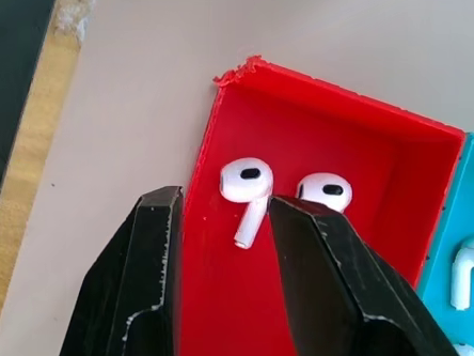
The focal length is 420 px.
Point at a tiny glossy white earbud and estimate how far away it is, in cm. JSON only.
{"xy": [327, 188], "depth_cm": 15.3}
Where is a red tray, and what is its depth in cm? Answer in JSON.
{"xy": [303, 124], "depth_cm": 16.0}
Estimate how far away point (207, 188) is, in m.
0.158
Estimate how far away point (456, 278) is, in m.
0.172
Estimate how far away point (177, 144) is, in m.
0.157
